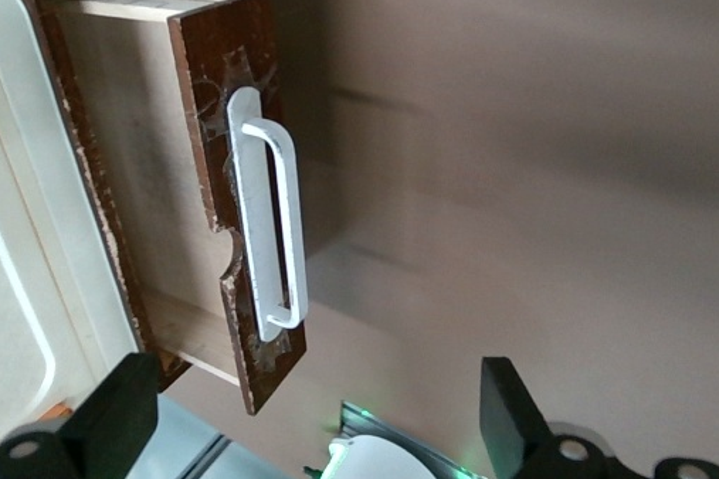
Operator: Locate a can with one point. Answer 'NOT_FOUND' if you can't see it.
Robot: NOT_FOUND
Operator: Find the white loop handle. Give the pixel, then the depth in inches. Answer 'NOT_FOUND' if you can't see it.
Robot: column 270, row 217, 15.7 in
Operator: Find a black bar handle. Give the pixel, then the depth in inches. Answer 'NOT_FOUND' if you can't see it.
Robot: NOT_FOUND
